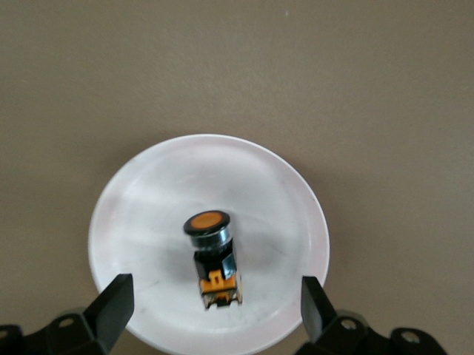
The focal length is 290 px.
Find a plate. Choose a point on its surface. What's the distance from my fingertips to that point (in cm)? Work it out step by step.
Where the fingertips would meet: at (219, 282), depth ≈ 16.4 cm
Plate: at (188, 175), depth ≈ 22.6 cm
Ahead = object depth - fingertip depth = 22.6 - 16.4 = 6.2 cm
Right of the fingertips ≈ -2.9 cm
Down from the fingertips ≈ -6.2 cm
Straight-line distance = sqrt(ahead^2 + right^2 + down^2) = sqrt(6.2^2 + (-2.9)^2 + (-6.2)^2) = 9.2 cm
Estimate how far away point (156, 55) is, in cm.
21.5
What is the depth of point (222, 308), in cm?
24.7
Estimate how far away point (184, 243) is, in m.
0.237
